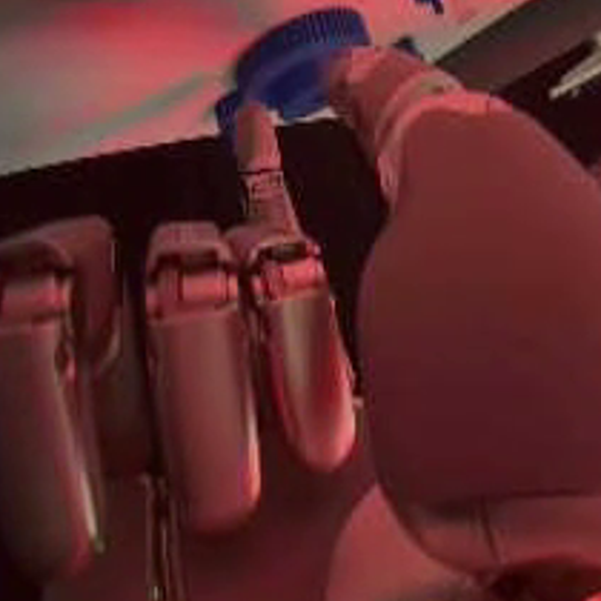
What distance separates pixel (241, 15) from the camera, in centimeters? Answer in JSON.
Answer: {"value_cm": 11.1}
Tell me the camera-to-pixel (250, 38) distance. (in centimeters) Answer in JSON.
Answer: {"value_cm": 12.8}
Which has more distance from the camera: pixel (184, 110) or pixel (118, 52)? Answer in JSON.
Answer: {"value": "pixel (184, 110)"}
